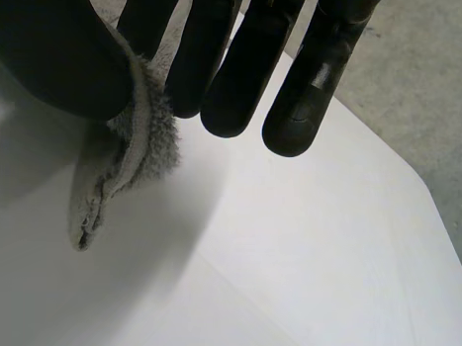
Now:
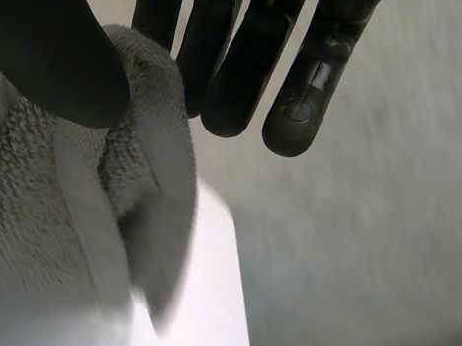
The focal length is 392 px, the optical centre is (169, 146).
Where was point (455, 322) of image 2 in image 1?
out of view
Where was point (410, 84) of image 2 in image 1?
out of view
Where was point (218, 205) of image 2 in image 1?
[414, 178]
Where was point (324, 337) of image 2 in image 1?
out of view
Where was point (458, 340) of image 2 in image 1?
out of view
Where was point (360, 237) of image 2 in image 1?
out of view
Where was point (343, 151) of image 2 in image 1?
out of view
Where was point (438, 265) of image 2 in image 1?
out of view
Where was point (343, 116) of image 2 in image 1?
out of view
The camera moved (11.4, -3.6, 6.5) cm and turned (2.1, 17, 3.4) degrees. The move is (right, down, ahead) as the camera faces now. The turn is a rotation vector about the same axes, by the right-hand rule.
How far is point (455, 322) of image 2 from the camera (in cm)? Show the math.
In image 1: out of view, so can't triangulate
Depth by eye ≈ 73.0 cm
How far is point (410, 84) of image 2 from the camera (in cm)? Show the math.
In image 1: out of view, so can't triangulate
Depth by eye ≈ 58.8 cm
